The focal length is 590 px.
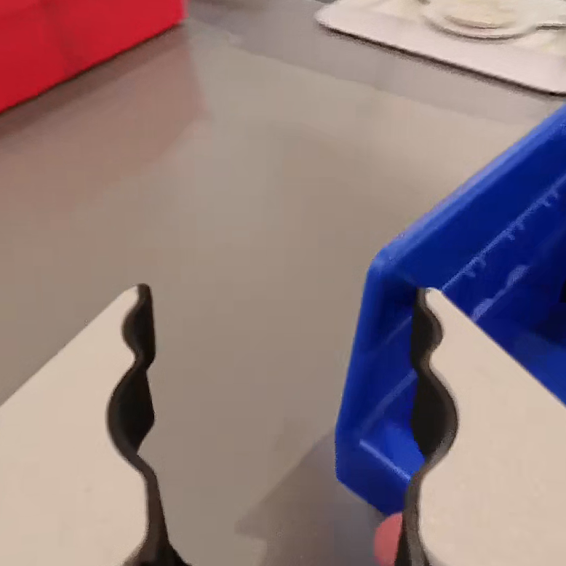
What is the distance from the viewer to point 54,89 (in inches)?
16.87

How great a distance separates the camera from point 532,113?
1.314 ft

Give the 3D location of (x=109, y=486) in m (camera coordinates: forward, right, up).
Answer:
(0.078, -0.024, -0.028)

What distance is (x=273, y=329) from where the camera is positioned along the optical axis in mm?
259

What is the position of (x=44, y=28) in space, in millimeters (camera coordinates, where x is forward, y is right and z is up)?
(400, -153, 160)

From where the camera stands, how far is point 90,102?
1.352 ft

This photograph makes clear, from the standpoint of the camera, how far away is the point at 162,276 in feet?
0.935

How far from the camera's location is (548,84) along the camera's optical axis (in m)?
0.422

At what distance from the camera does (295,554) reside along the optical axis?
18.3 cm

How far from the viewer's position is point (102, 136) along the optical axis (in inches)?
15.00

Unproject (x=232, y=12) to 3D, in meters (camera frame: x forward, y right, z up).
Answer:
(0.529, -0.043, 0.224)

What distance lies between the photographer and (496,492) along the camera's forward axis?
7.6cm
